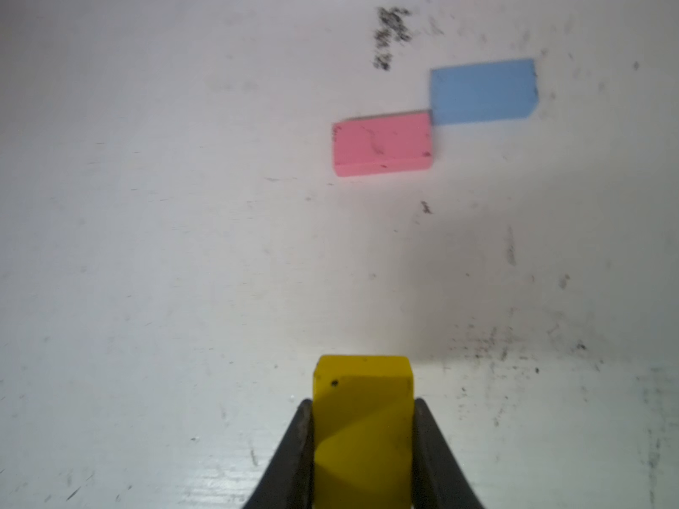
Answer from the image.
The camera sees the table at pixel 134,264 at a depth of 21.2 centimetres.
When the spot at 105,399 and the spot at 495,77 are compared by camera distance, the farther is the spot at 105,399.
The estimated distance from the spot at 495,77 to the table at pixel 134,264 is 26.3 centimetres.
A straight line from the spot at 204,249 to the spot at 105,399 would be 11.0 centimetres long.
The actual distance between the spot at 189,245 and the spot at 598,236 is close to 25.7 centimetres.
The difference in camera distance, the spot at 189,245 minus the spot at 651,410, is 6.9 centimetres.
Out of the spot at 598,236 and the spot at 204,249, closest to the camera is the spot at 598,236.
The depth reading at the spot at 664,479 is 13.1 centimetres.
